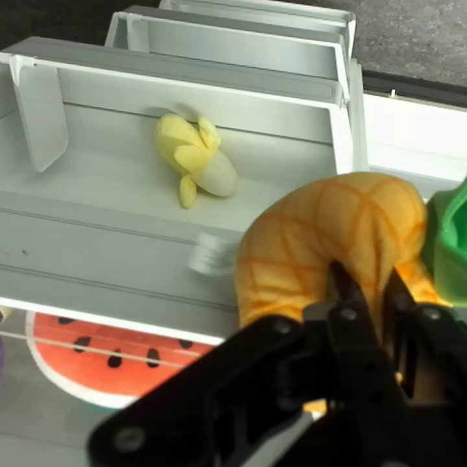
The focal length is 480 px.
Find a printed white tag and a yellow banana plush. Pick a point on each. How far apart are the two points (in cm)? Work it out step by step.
Printed white tag: at (216, 250), depth ≈ 27.9 cm
Yellow banana plush: at (187, 143), depth ≈ 59.2 cm
Difference in the image plane ≈ 14.2 cm
Depth difference = 59.2 - 27.9 = 31.3 cm
Distance = sqrt(difference in the image plane^2 + depth difference^2) = sqrt(14.2^2 + 31.3^2) = 34.4 cm
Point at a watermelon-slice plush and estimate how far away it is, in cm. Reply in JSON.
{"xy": [106, 362], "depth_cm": 29.1}
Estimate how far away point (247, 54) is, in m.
0.886
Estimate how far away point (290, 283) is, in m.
0.170
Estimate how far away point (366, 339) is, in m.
0.114
